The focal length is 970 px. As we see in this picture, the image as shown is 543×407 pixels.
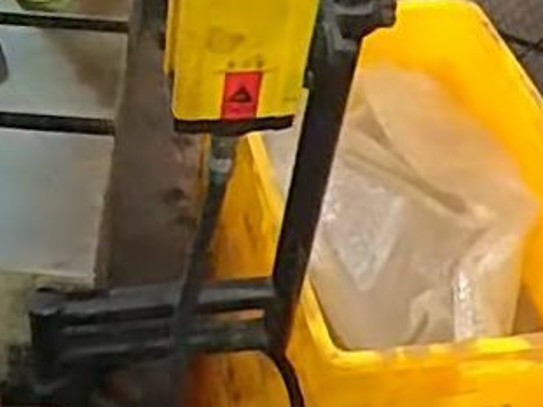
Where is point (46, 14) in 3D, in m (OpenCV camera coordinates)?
(-0.230, -0.192, 0.973)

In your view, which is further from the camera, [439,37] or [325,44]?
[439,37]

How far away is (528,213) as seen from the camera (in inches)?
41.67

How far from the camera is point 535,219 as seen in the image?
3.463 ft

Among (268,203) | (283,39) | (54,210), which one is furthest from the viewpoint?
(268,203)

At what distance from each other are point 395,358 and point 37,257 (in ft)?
0.994

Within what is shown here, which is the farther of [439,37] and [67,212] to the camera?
[439,37]

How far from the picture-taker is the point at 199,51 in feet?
1.656

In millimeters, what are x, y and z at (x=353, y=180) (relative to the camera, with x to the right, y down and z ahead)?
(85, -24, 1028)

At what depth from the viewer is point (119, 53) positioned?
93.5 cm

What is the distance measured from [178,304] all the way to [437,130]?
0.474 m

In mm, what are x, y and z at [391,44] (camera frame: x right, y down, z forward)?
(141, -187, 1152)

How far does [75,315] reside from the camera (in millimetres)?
741

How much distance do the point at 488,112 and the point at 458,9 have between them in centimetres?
13.6

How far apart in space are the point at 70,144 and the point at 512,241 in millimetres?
488

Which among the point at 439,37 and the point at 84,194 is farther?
the point at 439,37

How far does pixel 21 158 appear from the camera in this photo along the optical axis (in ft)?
2.606

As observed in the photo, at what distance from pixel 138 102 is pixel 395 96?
104.7 centimetres

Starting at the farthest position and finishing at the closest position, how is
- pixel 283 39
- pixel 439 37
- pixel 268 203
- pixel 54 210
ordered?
pixel 439 37 > pixel 268 203 > pixel 54 210 > pixel 283 39

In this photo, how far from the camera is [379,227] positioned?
3.295ft

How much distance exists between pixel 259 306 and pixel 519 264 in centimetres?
37.1

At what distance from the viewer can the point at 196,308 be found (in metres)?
0.767

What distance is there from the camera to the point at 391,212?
100.5 cm
